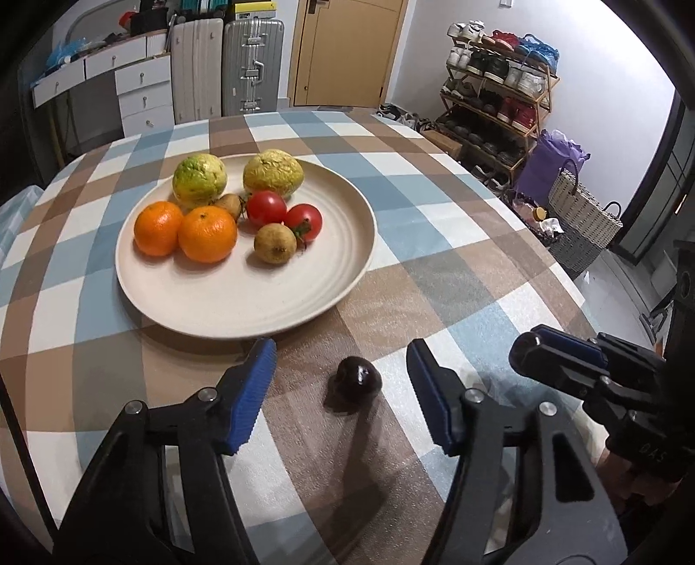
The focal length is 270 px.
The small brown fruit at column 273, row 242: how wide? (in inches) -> 1.3
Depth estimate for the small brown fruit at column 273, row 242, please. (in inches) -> 7.5
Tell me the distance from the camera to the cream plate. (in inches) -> 7.3
